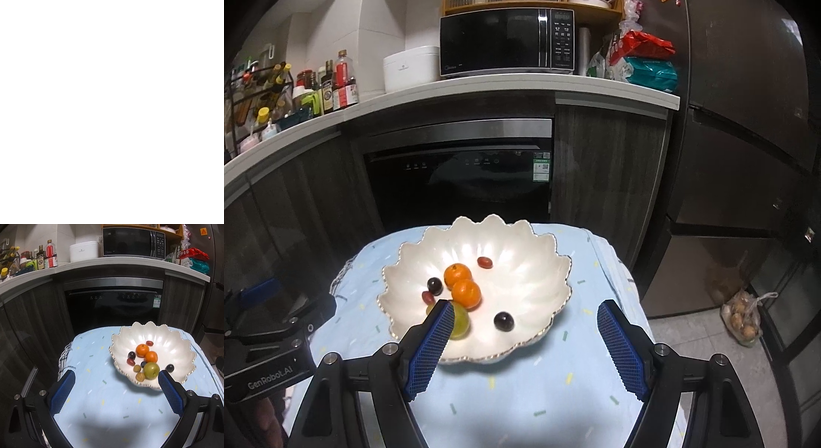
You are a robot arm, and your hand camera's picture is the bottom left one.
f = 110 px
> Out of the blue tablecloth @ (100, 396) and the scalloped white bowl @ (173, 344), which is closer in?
The blue tablecloth
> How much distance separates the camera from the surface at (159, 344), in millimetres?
About 383 millimetres
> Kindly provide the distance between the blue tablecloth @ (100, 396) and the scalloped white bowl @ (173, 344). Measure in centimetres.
About 31.4 centimetres
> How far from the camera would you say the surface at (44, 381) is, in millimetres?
About 434 millimetres
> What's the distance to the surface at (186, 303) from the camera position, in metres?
About 0.536 metres
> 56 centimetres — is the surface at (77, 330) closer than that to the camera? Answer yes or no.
No
